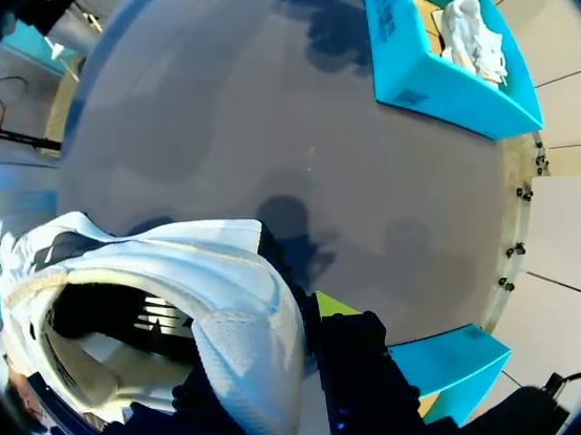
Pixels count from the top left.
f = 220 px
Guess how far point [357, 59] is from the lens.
Somewhere near 0.274 metres.

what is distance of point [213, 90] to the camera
Looks like 0.274 metres.

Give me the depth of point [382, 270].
I'd estimate 0.307 metres.

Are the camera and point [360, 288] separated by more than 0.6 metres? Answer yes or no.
no

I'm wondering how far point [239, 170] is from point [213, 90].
~0.133 metres

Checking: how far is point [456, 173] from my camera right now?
I'd say 0.297 metres.

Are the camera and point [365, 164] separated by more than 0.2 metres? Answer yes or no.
yes

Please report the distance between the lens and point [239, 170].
The depth is 0.287 metres.

